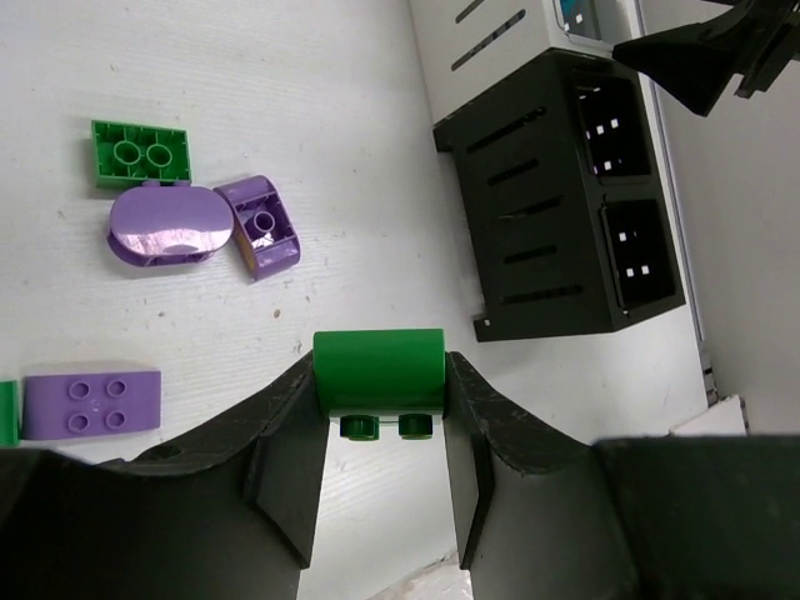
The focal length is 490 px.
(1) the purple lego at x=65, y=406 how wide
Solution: 0.031m wide.
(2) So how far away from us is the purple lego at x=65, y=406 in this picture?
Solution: It's about 0.238m away.
